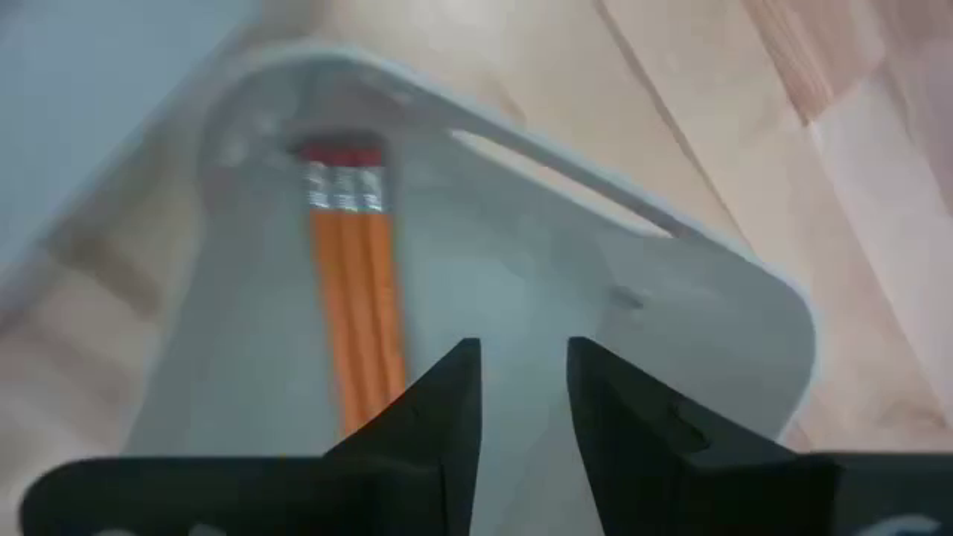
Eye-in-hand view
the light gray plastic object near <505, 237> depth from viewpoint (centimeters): 16.9
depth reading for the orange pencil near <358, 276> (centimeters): 15.7
